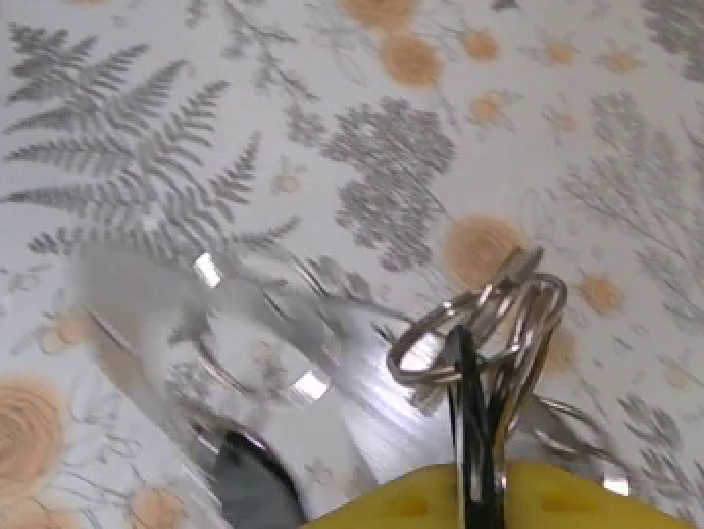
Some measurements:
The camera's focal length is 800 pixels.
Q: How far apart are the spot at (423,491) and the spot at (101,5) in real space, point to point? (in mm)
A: 333 mm.
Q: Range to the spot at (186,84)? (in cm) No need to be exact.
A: 36 cm.
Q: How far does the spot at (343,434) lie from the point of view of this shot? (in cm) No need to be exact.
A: 31 cm.
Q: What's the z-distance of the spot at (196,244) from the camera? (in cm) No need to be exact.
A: 33 cm.
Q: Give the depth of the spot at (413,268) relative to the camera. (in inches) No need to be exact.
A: 13 in.
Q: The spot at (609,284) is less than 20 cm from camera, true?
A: No.
